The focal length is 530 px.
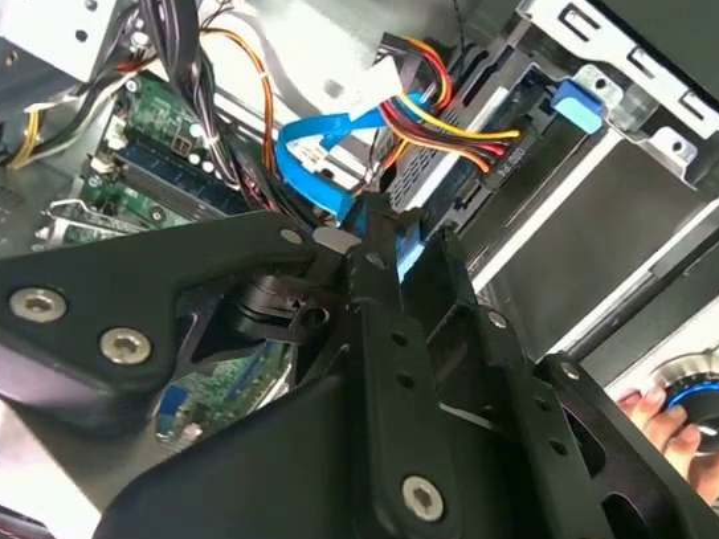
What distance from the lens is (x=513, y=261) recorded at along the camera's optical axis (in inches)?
12.46

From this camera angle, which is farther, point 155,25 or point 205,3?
point 205,3

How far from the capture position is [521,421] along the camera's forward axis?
8.5 cm

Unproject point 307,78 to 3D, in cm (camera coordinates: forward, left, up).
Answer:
(31.9, 3.1, 11.6)

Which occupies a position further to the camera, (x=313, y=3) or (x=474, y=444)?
(x=313, y=3)

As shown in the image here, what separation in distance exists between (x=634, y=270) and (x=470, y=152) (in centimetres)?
7.5

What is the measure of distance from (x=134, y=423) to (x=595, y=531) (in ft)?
0.205

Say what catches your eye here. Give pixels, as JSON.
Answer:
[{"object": "flat blue wire", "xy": [321, 192]}]

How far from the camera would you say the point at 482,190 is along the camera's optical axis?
0.190 metres

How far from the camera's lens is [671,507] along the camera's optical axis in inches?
3.36

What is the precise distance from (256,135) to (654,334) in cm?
25.0

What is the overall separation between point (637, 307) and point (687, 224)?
0.112 ft

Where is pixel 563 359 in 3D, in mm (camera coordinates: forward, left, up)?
(119, -47, -21)

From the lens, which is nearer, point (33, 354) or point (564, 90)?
point (33, 354)

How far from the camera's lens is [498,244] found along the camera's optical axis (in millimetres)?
202

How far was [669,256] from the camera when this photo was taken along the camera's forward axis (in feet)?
0.604

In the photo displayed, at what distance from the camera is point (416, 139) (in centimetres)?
18.4

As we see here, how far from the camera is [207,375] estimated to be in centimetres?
43.3
